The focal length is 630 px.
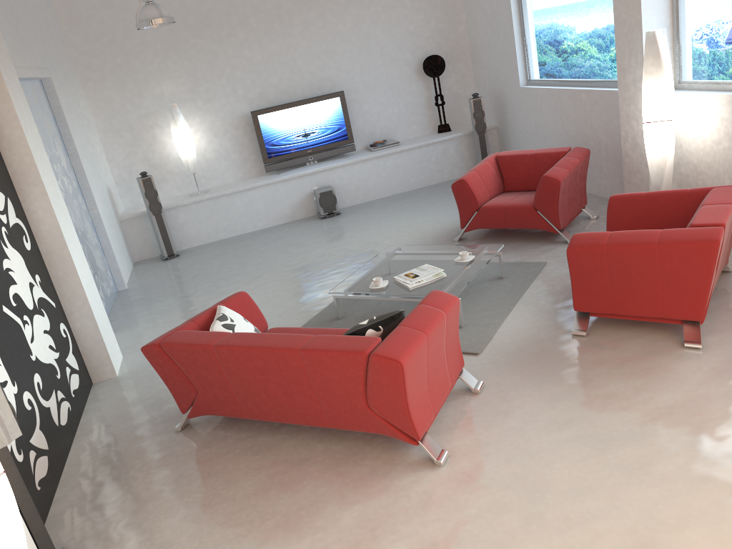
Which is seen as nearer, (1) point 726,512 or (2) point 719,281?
(1) point 726,512

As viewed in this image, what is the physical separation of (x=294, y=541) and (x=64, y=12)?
7734 mm

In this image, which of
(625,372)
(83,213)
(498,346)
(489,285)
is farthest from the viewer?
(83,213)

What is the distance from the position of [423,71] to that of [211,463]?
23.8 feet

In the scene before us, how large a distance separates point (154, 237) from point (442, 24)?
518cm

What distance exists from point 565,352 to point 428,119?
6.24 metres

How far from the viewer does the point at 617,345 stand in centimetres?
416

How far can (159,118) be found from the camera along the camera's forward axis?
8786mm

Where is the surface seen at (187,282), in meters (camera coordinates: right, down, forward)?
(-2.06, 0.09, 7.32)

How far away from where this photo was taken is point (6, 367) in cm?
369

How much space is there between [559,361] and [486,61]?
20.3 feet

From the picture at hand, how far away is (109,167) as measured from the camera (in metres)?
8.76

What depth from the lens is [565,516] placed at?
2.88m

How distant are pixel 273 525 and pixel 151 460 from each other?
118 centimetres

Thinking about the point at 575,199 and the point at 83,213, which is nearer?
the point at 575,199

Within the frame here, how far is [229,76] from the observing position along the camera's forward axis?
29.1ft

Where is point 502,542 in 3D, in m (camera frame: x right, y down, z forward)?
(0.61, 1.19, 2.82)

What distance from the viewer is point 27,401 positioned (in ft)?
12.6

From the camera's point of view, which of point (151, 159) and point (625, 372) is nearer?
point (625, 372)

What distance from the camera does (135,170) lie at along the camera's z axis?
890 centimetres

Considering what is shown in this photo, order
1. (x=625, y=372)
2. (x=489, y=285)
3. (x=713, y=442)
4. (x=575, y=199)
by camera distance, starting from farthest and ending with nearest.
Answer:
(x=575, y=199) → (x=489, y=285) → (x=625, y=372) → (x=713, y=442)

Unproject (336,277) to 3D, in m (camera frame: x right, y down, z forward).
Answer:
(-0.30, 0.03, 6.49)

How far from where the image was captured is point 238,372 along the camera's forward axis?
367 cm
